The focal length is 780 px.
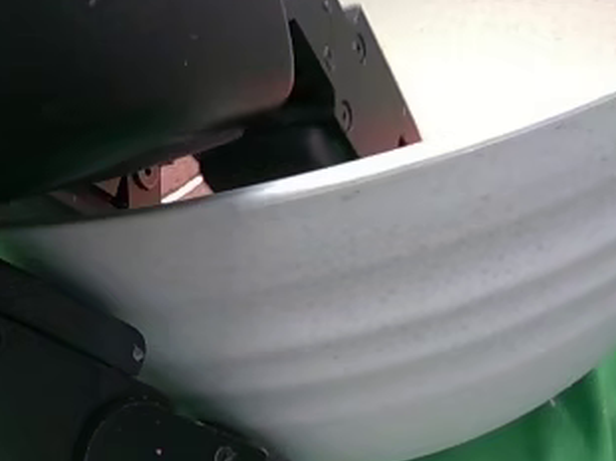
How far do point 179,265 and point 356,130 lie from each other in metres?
0.042

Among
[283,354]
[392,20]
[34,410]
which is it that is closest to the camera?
[34,410]

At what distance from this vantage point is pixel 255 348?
12.9cm

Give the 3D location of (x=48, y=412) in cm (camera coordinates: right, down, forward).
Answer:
(-3.5, 2.5, 10.3)

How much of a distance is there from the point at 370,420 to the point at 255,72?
7.5 centimetres

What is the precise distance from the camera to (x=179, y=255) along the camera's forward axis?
0.114 metres

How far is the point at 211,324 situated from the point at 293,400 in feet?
0.082

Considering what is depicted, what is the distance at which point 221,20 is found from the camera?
9.5 centimetres

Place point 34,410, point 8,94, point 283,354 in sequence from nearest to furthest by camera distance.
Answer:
point 8,94 → point 34,410 → point 283,354

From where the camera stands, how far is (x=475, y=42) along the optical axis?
10.63 inches

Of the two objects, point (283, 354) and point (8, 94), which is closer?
point (8, 94)

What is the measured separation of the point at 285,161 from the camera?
0.136 m

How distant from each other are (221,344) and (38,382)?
0.112ft

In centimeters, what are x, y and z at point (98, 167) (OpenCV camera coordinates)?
(-2.3, -0.7, 8.6)

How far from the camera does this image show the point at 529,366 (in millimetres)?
150

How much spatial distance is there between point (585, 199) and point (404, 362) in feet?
0.134

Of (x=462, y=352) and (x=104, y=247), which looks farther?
(x=462, y=352)

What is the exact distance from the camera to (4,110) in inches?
2.91

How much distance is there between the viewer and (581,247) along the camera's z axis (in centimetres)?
12.8

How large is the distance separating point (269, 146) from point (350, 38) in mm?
24

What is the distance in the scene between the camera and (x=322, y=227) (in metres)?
0.110

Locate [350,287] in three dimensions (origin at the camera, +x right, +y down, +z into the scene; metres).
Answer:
(0.006, 0.009, 0.119)
